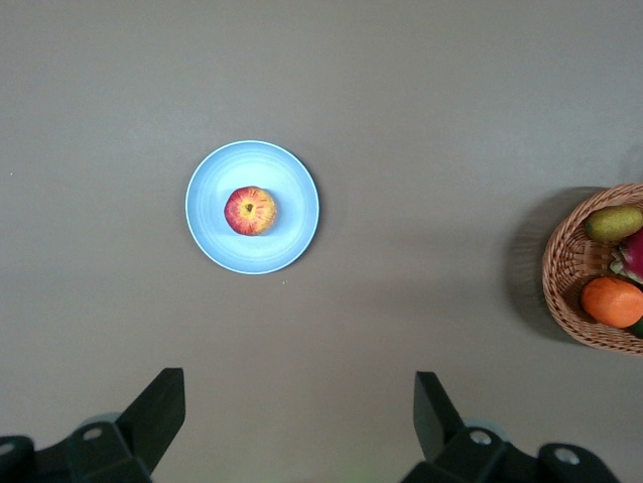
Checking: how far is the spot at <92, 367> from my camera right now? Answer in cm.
64.8 cm
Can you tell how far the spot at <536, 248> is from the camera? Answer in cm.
60.6 cm
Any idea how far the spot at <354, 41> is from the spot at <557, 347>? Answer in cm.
57.8 cm
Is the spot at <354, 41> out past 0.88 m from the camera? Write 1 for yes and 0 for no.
0
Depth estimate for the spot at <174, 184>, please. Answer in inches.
23.7 in
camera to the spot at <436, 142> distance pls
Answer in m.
0.586 m
